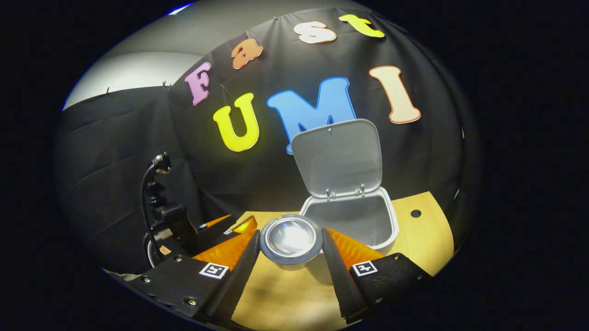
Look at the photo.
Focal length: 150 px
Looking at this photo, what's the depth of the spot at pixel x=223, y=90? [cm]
around 60.3 cm
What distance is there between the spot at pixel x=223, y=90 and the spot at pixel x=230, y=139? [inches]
around 12.2 in
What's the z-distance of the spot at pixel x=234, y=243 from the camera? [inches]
around 4.2 in
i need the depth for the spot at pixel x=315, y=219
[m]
around 0.396 m
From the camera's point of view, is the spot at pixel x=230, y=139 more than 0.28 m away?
yes
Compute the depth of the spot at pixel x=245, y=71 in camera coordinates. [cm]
around 53.7 cm
